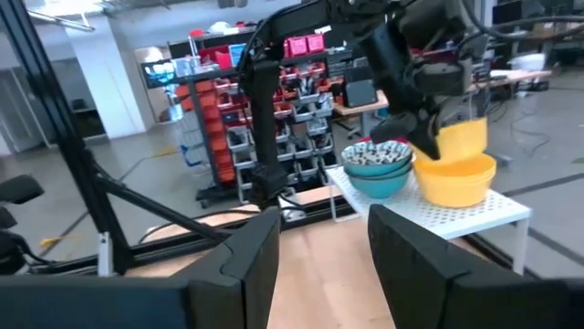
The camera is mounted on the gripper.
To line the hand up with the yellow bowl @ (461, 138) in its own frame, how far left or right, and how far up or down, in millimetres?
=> right: 237 / down: 58
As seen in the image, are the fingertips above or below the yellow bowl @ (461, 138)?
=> below
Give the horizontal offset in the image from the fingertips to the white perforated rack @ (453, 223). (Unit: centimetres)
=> right: 22.1
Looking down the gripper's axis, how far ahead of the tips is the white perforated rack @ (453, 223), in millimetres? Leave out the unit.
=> 275
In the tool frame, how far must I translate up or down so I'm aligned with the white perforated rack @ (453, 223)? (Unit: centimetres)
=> down: 17.2
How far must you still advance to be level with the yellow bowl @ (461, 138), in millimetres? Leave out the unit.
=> 327
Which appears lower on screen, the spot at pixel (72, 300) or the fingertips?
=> the spot at pixel (72, 300)
